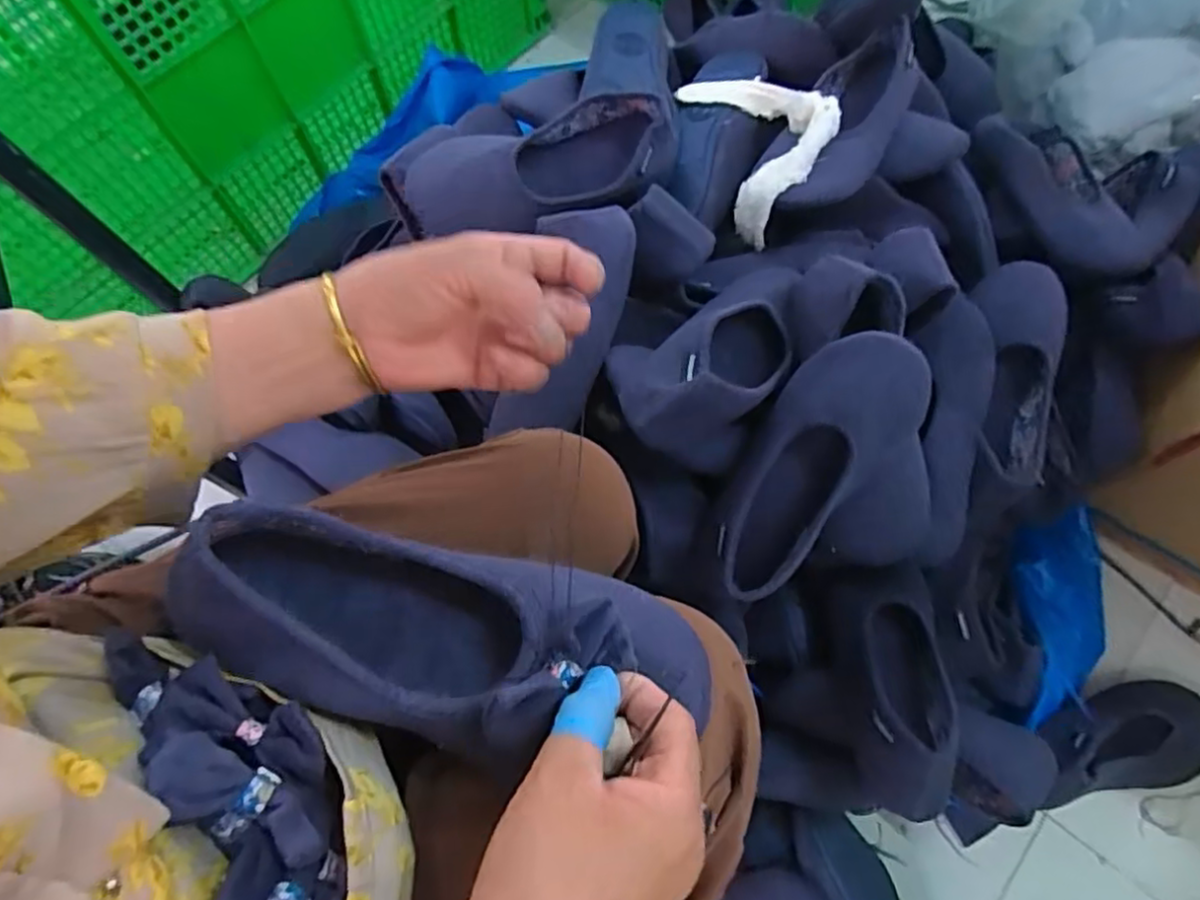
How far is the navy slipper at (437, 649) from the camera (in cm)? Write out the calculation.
Edges: (167, 581), (710, 707)
Actual size across the view: about 24.9 cm
Apparent size = sqrt((710 - 167)^2 + (707 - 581)^2) = 557 px
Focal length: about 670 px
Depth = focal length * actual size / apparent size = 670 * 24.9 / 557 = 30.0 cm
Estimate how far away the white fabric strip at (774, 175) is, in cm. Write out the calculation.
Edges: (757, 78), (757, 250)
Actual size across the view: about 16.9 cm
Apparent size = 250 - 78 = 172 px
Depth = focal length * actual size / apparent size = 670 * 16.9 / 172 = 65.8 cm
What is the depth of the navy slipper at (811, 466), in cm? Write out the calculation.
Edges: (858, 332), (856, 564)
Actual size across the view: about 17.9 cm
Apparent size = sqrt((858 - 856)^2 + (564 - 332)^2) = 232 px
Depth = focal length * actual size / apparent size = 670 * 17.9 / 232 = 51.7 cm
